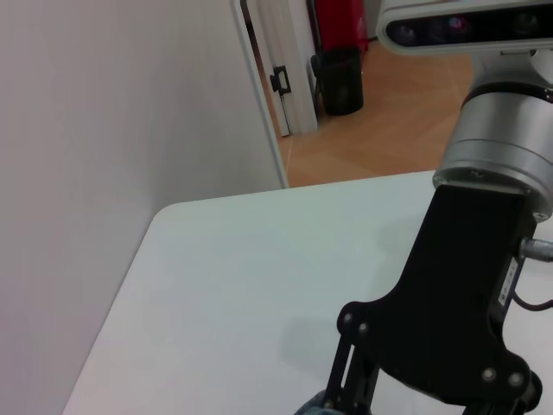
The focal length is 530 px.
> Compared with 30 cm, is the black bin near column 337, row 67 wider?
No.
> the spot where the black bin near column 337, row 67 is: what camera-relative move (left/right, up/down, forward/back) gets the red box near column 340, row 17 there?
3.8 cm to the left / 26.2 cm down / 18.7 cm back.
